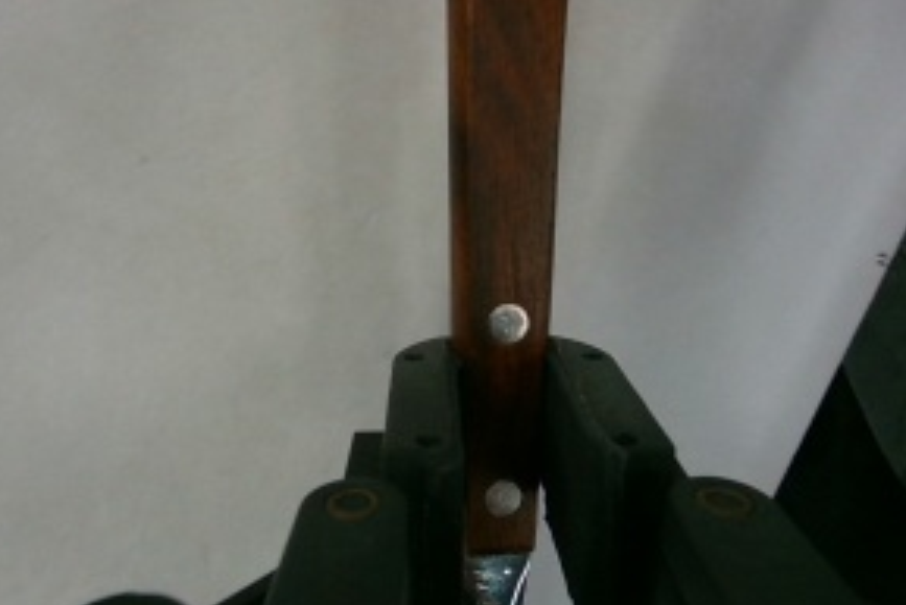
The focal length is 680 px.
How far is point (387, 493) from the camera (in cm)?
6.6
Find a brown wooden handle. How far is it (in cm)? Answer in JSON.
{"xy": [503, 4], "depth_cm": 7.5}
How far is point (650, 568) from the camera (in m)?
0.070
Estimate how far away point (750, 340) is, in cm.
14.2
